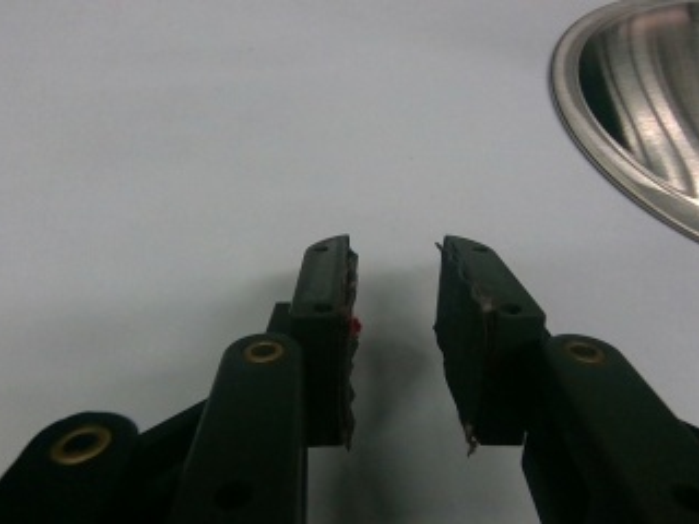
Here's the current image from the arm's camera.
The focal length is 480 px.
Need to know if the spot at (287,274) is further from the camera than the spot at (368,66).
nope
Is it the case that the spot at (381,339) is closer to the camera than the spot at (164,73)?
yep
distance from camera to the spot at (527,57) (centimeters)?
approx. 18.0 cm
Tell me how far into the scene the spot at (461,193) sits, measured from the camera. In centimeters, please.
approx. 14.2 cm
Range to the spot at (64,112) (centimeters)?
approx. 16.0 cm
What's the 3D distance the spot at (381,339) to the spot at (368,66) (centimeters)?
approx. 10.9 cm
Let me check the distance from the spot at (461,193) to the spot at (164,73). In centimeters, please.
approx. 11.5 cm
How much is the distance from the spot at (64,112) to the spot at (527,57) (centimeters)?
approx. 16.8 cm
